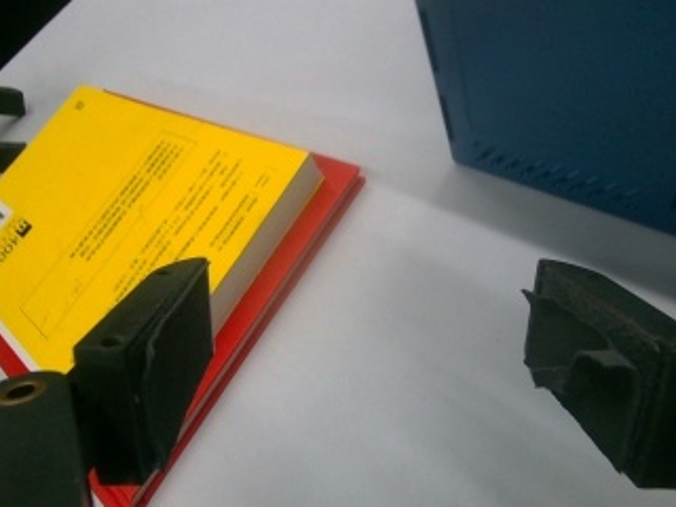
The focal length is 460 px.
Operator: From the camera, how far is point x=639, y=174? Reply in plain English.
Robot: The estimated depth of point x=639, y=174 from the camera is 14.5 cm.
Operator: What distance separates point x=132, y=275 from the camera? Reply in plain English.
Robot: The depth of point x=132, y=275 is 20.6 cm.
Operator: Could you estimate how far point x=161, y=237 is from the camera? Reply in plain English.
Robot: Relative to the camera, point x=161, y=237 sits at a depth of 21.1 cm.
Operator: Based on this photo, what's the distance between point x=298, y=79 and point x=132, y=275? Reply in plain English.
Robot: The 3D distance between point x=298, y=79 and point x=132, y=275 comes to 15.2 cm.
